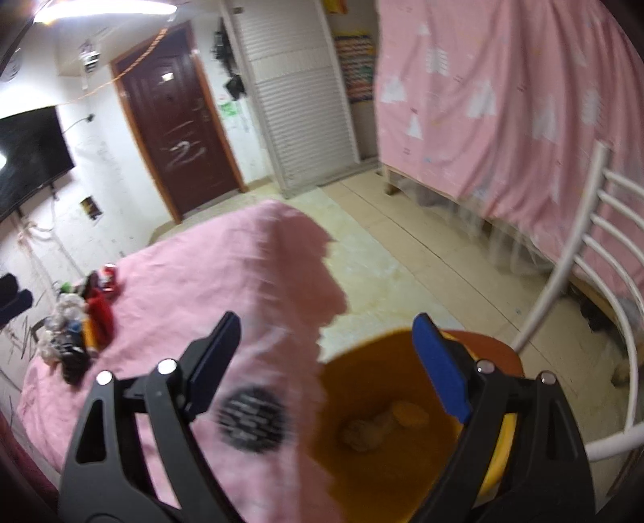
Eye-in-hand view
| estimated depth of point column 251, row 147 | 2.31 m |
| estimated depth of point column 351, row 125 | 1.94 m |
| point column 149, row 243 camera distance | 2.09 m |
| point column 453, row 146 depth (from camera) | 1.04 m |
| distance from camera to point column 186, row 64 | 1.57 m |
